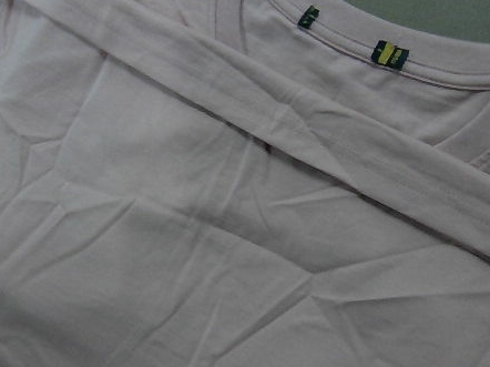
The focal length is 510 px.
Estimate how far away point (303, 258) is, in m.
0.277
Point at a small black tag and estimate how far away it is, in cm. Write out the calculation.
Location: (387, 54)
Edge pixels: (375, 49), (405, 61)
Size in the image = √((405 - 375)² + (61 - 49)²) = 32 px
Physical size ≈ 1.7 cm
Distance from the camera = focal length × physical size / size in the image = 510 × 1.7 / 32 = 27.1 cm
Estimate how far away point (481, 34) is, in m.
0.255
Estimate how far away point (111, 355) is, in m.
0.309
